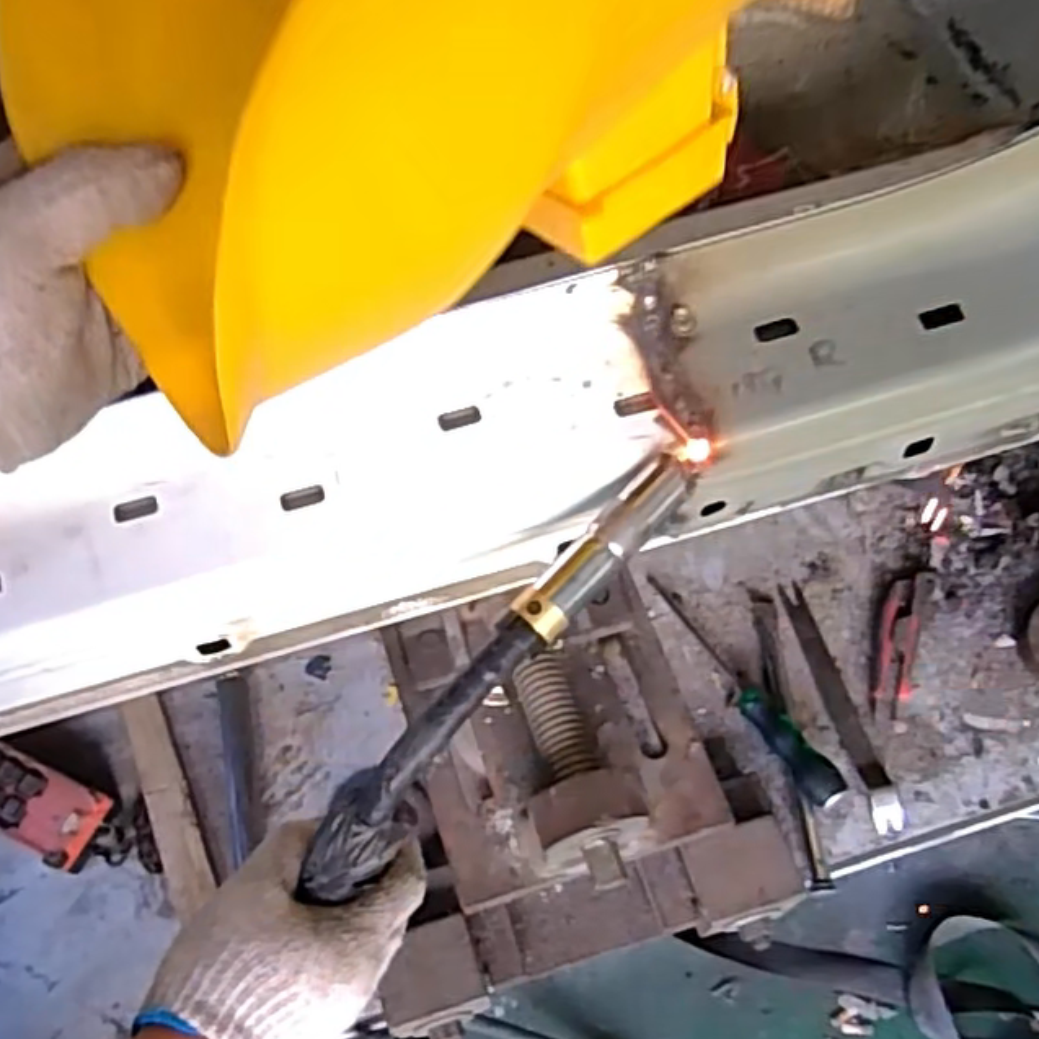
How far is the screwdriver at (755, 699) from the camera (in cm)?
84.4
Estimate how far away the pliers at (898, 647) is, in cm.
86.0
